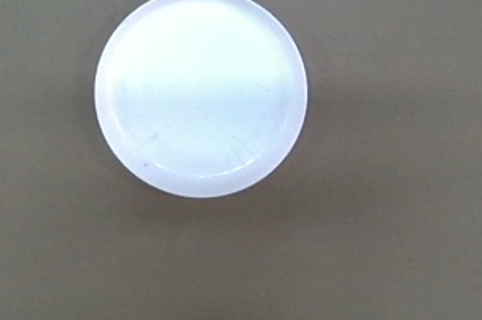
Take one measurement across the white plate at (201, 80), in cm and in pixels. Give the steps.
True size ≈ 18.4 cm
Edge pixels: (94, 92), (306, 92)
Size in the image = 306 - 94 = 212 px
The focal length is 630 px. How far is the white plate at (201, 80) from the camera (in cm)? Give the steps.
Distance from the camera = focal length * true size / size in the image = 630 * 18.4 / 212 = 54.7 cm
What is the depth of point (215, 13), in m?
0.536
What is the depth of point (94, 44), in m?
0.550
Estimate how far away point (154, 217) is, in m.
0.580
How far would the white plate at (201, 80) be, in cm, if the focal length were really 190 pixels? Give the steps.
Distance from the camera = focal length * true size / size in the image = 190 * 18.4 / 212 = 16.5 cm
